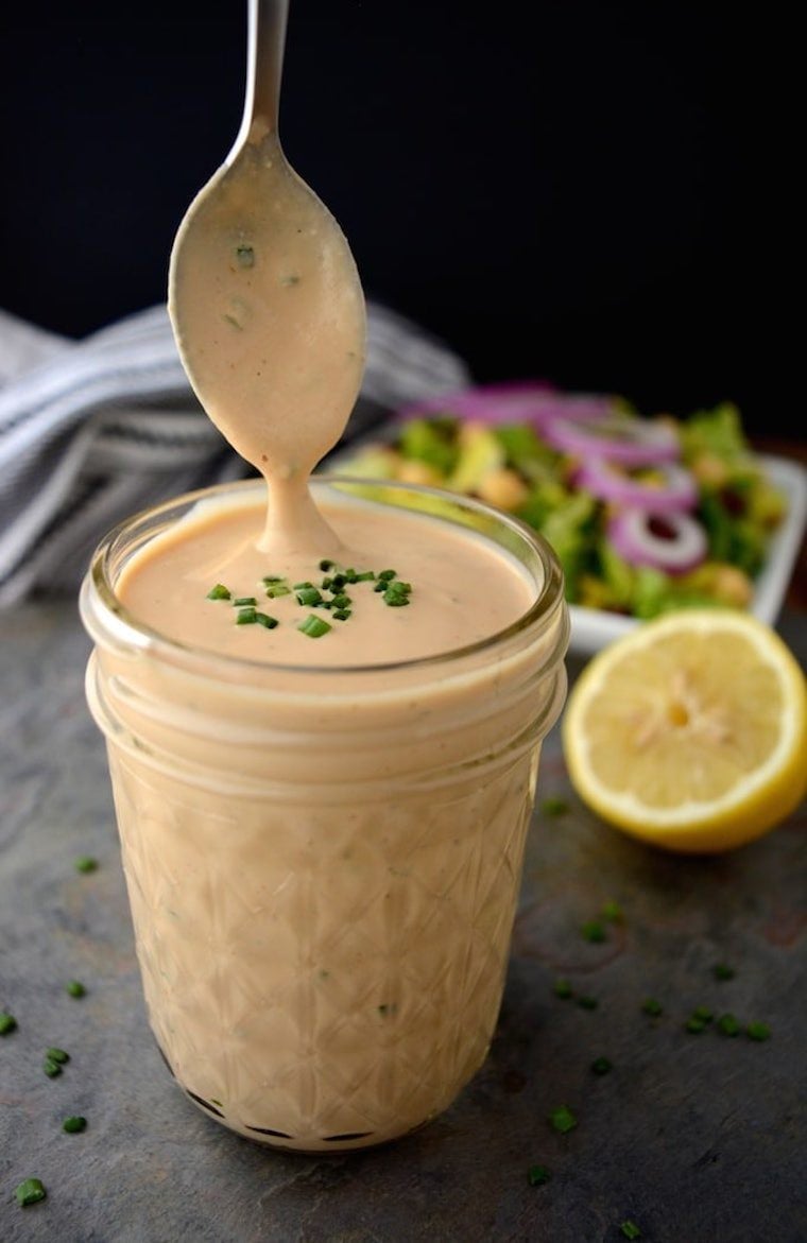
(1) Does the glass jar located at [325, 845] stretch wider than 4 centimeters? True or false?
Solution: true
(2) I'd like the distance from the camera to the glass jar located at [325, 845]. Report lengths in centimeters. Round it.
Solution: ~30 centimeters
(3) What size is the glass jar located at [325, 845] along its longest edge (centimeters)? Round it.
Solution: ~10 centimeters
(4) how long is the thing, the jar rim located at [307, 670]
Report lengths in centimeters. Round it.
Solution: ~7 centimeters
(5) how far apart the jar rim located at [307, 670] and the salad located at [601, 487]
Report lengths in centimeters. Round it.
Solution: ~23 centimeters
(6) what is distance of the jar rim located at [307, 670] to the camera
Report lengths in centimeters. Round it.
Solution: ~29 centimeters
